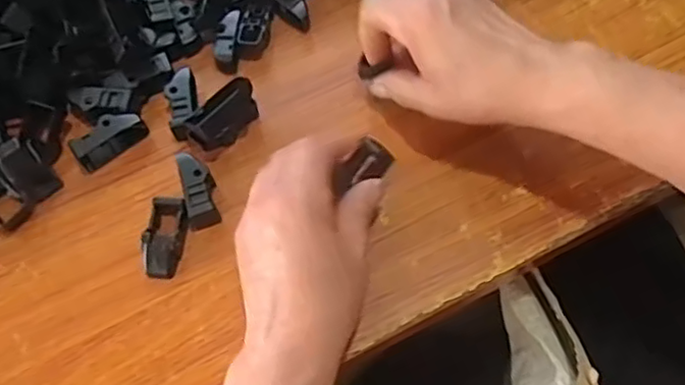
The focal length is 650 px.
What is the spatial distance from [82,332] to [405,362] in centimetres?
38.5

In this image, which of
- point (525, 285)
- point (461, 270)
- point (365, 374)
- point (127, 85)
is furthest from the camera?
point (365, 374)

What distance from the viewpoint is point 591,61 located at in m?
0.36

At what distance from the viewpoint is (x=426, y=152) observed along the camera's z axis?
44.6 cm

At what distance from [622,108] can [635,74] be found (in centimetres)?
2.3

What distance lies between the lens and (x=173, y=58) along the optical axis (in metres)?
0.48

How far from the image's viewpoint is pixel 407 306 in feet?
1.31

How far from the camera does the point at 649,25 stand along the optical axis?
473mm

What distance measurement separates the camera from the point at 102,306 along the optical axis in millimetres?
410

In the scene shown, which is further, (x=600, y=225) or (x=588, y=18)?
(x=588, y=18)

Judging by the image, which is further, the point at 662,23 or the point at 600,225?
the point at 662,23

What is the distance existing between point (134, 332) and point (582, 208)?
0.959ft

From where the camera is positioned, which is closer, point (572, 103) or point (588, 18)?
point (572, 103)

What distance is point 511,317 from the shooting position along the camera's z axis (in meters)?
0.50

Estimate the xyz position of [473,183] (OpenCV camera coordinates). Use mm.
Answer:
(86, -6, 431)

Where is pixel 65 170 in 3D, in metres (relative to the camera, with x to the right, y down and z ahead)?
(-0.193, -0.015, 0.455)

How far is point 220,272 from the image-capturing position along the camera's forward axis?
41.8 cm

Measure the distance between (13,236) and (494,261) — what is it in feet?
1.04

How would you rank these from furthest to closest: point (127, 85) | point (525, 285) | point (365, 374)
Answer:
1. point (365, 374)
2. point (525, 285)
3. point (127, 85)

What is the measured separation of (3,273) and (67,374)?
3.33 inches

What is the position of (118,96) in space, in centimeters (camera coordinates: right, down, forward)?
(-15.5, -6.7, 45.2)

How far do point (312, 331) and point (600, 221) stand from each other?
0.20 m

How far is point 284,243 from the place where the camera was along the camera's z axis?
340mm
